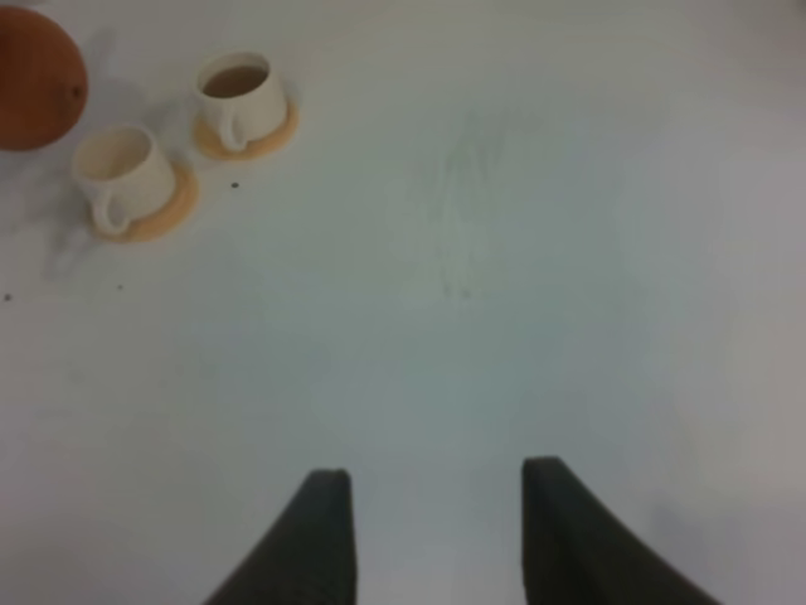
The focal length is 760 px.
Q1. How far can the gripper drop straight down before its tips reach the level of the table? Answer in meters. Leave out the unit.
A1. 0.249

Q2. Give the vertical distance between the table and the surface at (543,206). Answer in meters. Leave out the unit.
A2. 0.000

